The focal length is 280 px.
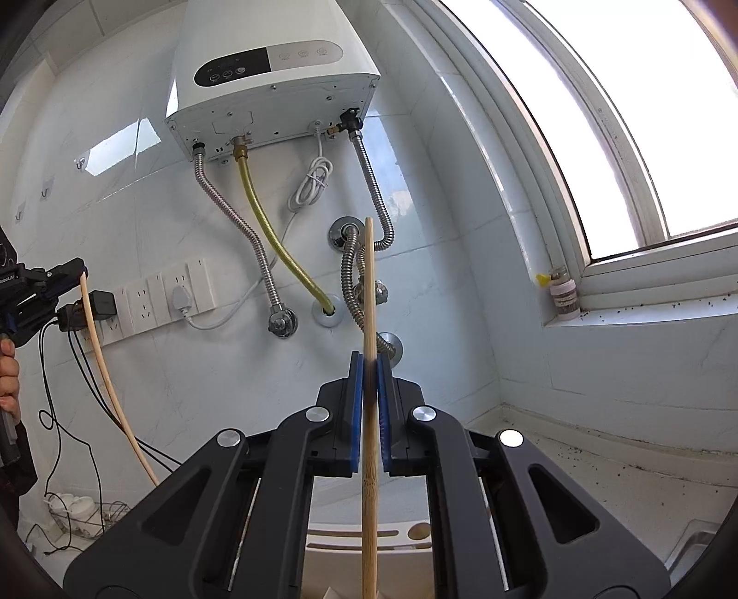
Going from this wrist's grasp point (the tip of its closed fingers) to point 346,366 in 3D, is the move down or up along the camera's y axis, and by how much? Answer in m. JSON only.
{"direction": "down", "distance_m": 0.088}

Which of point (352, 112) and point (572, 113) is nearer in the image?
point (572, 113)

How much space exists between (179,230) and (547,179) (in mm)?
623

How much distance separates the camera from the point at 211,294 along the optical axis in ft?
1.328

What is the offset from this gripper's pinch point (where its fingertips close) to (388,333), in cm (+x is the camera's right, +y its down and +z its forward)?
(3.4, 3.5, 34.0)

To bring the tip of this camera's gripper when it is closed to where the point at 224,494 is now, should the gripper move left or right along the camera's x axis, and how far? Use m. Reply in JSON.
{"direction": "left", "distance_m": 0.032}

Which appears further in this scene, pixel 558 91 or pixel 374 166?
pixel 374 166

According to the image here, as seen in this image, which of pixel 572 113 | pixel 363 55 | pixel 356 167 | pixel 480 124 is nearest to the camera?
pixel 572 113

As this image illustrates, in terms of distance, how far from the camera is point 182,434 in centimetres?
37.2

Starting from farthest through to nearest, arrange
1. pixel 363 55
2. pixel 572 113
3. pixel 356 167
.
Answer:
pixel 356 167
pixel 363 55
pixel 572 113

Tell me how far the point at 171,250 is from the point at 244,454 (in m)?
0.469

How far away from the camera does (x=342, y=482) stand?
424 millimetres

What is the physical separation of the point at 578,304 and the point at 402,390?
1.314 feet

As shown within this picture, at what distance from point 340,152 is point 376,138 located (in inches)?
3.43

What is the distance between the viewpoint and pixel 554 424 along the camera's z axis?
369mm

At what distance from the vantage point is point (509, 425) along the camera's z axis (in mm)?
475

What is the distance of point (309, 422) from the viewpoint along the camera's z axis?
2.82 inches

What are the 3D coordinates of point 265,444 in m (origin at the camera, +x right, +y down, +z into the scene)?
(-0.030, 0.045, 0.070)

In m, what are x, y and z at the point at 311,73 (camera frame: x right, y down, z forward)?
(-0.081, -0.317, 0.312)

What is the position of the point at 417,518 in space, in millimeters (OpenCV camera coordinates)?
(75, 341, 317)

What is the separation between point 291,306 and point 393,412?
0.384 meters

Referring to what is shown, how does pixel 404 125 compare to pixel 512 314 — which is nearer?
pixel 512 314

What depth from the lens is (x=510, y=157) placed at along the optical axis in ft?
1.310

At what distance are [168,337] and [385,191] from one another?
469 mm

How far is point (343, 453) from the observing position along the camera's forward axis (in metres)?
0.065

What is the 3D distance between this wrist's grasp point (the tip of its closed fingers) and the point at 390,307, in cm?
35.4

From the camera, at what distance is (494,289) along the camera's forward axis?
0.476 m
